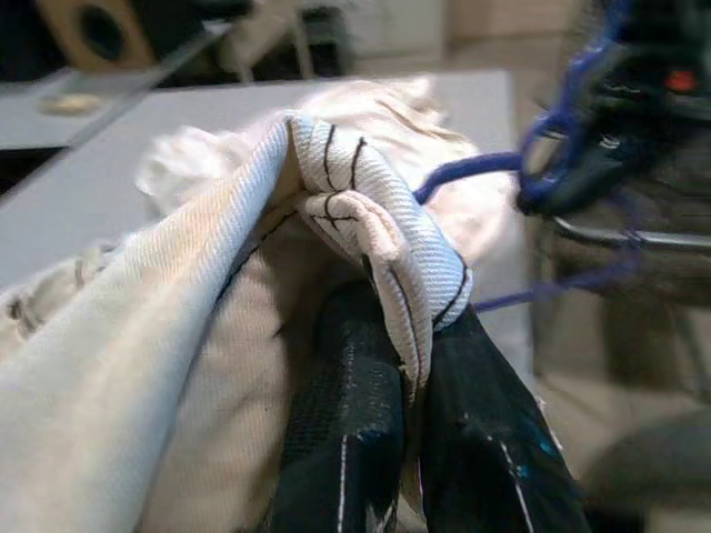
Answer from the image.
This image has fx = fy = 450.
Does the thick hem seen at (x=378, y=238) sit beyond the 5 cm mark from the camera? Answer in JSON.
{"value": true}

